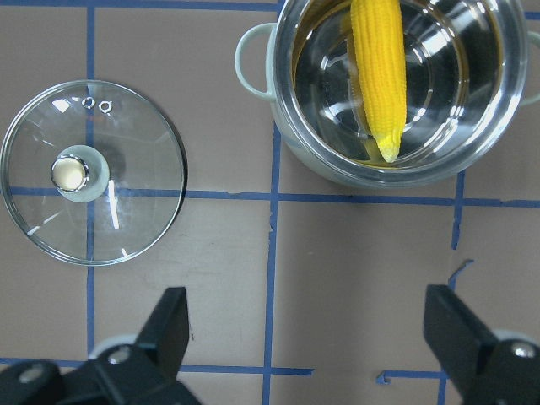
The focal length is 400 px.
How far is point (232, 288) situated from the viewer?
519 millimetres

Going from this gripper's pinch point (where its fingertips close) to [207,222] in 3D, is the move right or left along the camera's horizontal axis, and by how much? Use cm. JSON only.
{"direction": "left", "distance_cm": 10.1}

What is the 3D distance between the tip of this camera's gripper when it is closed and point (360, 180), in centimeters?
22.6

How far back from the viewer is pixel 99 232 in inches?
20.22

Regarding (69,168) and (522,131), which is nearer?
(69,168)

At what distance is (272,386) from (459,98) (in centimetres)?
42.5

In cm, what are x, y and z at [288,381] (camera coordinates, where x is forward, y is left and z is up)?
(52.9, -1.6, -24.3)

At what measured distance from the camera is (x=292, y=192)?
50.7 cm

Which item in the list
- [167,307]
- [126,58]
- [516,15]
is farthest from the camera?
[126,58]

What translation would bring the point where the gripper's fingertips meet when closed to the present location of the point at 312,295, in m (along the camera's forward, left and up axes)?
(0.360, -0.035, -0.086)

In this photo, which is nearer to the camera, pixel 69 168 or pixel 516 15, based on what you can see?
pixel 516 15

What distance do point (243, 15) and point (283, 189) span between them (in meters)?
0.222

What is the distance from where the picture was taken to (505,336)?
1.712ft

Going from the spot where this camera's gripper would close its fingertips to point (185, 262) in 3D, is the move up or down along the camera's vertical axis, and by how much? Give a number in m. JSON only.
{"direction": "down", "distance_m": 0.042}

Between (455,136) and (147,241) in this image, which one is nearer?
(455,136)

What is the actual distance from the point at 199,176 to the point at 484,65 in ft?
1.124

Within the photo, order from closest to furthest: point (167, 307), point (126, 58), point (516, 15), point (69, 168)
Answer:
point (167, 307), point (516, 15), point (69, 168), point (126, 58)

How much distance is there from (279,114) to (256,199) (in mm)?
161

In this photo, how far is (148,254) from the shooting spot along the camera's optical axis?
516 millimetres

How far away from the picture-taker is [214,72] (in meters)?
0.495

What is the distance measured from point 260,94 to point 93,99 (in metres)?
0.252

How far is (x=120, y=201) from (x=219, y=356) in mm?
243

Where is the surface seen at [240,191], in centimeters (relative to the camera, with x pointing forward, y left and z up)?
(50.8, 4.7, 1.3)

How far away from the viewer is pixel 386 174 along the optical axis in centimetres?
36.4

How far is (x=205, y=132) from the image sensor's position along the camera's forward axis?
502 mm

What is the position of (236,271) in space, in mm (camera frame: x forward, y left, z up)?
(517, 53, -92)

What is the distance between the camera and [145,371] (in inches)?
3.58
